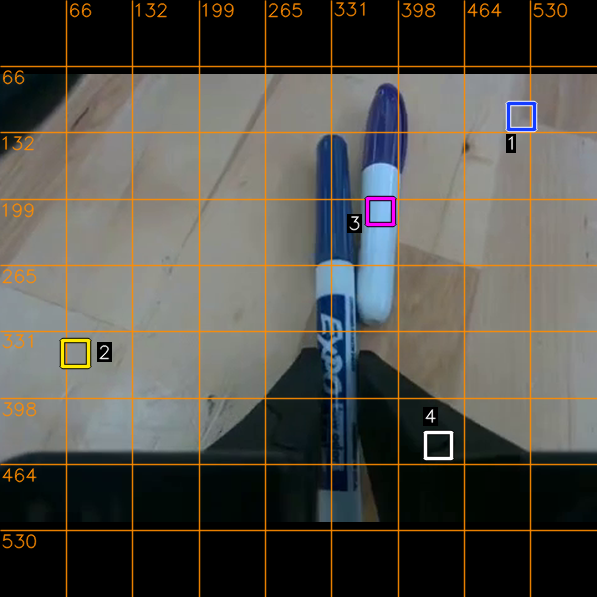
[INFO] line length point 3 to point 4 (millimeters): 69
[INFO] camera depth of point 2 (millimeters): 104
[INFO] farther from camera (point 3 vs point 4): point 3
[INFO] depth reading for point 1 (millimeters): 144
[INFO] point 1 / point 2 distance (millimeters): 165
